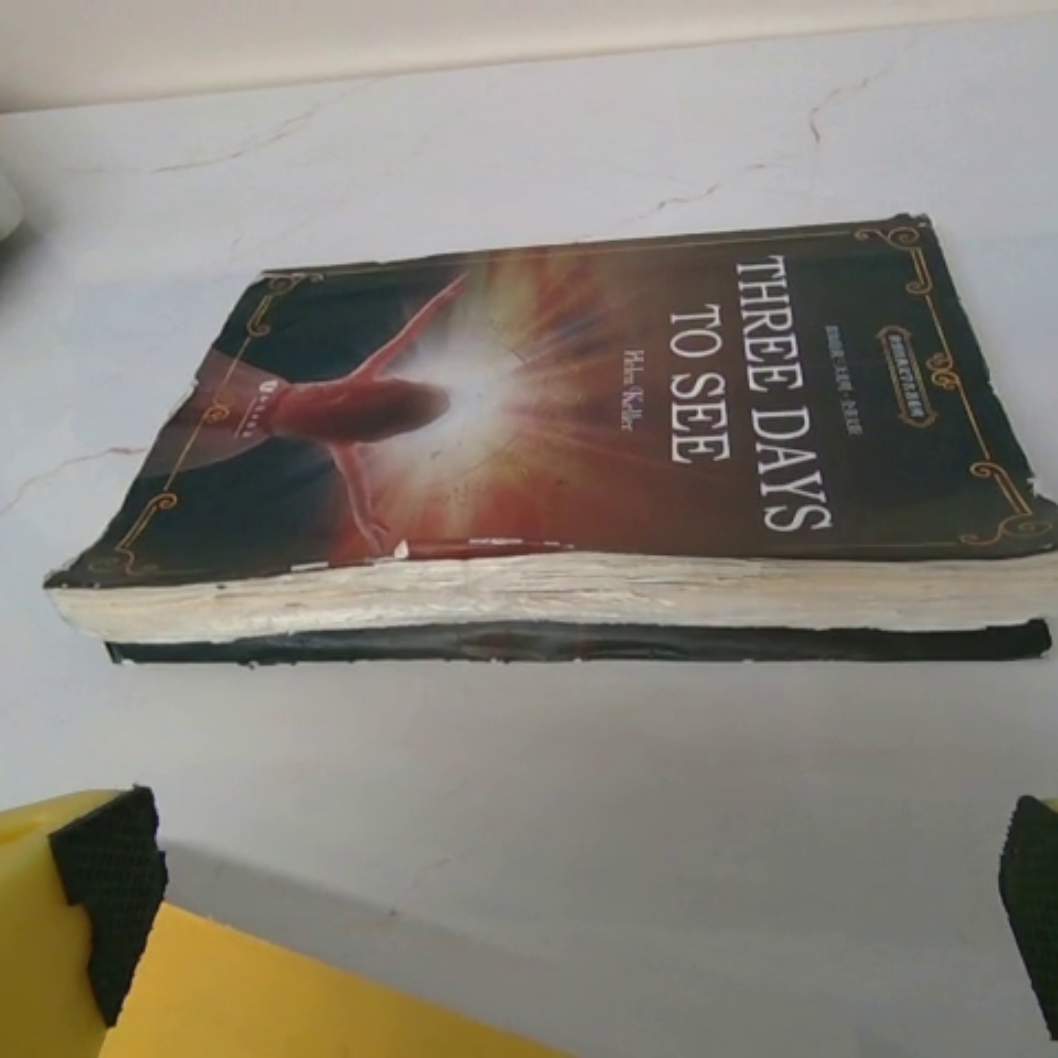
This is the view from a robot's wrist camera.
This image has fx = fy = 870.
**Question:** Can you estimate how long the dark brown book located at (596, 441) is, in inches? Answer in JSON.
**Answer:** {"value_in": 8.2}

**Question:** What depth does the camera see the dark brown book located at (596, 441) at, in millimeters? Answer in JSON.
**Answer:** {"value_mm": 206}

